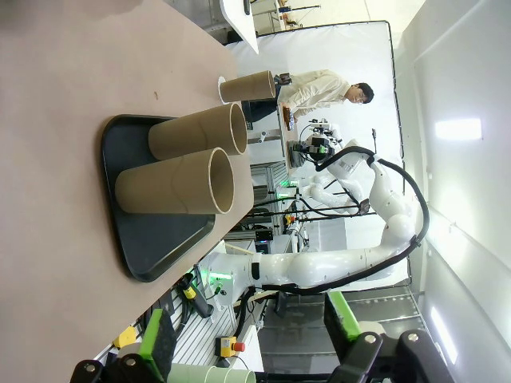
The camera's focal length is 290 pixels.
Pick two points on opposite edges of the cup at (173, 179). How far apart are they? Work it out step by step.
Real span ≈ 7.2 cm
Opposite edges: (173, 158), (175, 213)
Apparent span = √((175 - 173)² + (213 - 158)²) = 55 px
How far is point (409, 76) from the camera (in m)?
3.425
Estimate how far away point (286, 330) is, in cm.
366.6
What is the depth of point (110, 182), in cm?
37.3
